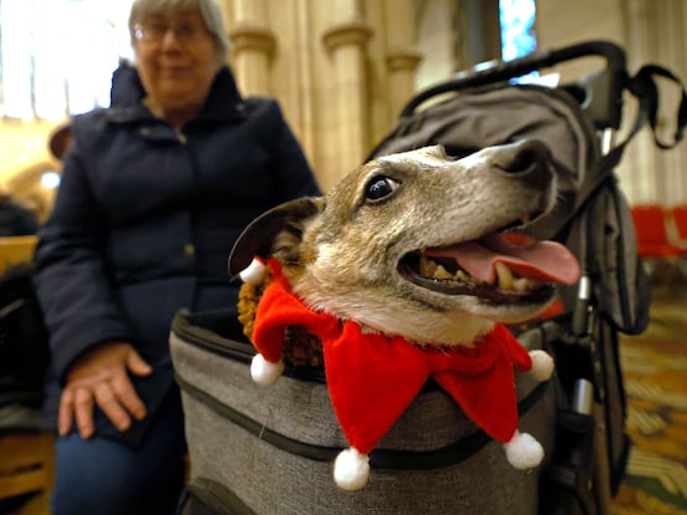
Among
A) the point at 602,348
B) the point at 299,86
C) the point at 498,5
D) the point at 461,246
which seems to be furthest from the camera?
the point at 498,5

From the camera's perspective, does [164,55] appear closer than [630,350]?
Yes

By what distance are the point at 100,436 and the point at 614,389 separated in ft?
3.49

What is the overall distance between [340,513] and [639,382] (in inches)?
101

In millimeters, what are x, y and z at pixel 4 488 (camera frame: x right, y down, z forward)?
(-812, 550, 1042)

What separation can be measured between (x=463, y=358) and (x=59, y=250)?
92cm

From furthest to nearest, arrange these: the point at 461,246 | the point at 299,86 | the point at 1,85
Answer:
1. the point at 1,85
2. the point at 299,86
3. the point at 461,246

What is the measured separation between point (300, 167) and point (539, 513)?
0.81m

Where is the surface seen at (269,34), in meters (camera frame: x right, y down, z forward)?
(-0.48, -1.44, 2.77)

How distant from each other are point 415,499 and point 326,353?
0.16 metres

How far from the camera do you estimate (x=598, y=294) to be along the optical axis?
2.98ft

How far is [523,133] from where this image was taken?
1.05 m

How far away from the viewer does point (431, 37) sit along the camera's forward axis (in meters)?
9.87

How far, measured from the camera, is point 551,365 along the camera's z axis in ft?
1.92

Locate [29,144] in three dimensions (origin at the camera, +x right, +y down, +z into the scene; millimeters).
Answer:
(-12058, -4317, 16019)

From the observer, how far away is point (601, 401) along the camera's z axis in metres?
0.85

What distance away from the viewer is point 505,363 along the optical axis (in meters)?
0.49

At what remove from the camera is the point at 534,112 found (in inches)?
42.6

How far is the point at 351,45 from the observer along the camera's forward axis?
279 centimetres

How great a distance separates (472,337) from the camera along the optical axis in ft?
1.66

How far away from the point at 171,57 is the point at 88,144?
280mm

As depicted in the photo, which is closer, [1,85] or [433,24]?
[433,24]

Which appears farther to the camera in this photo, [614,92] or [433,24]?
[433,24]
